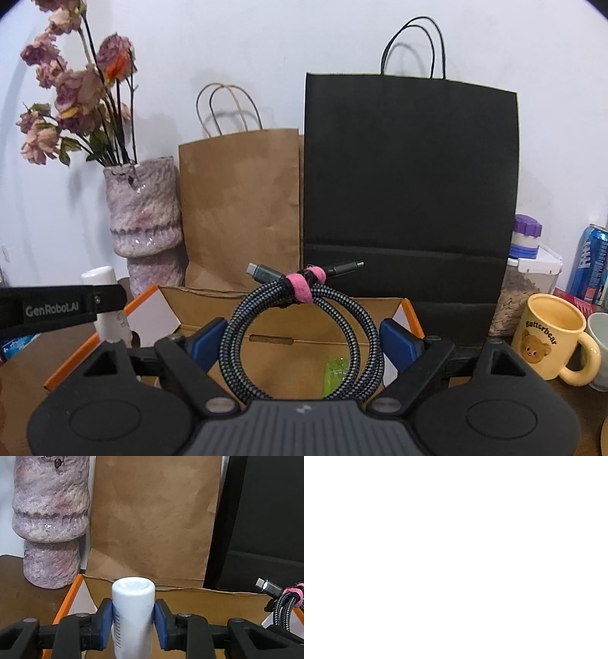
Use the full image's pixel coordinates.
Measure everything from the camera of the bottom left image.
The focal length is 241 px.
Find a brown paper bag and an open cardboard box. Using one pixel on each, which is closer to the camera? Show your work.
Brown paper bag: at (154, 510), depth ≈ 36.9 cm
Open cardboard box: at (200, 597), depth ≈ 33.4 cm
Compare the depths: 33.4 < 36.9
Answer: open cardboard box
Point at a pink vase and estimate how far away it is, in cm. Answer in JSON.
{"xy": [52, 520], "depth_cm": 34.1}
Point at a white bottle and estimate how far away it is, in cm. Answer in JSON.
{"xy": [133, 620], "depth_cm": 13.6}
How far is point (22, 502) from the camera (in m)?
0.328
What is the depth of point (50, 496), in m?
0.323
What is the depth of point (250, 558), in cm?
32.7
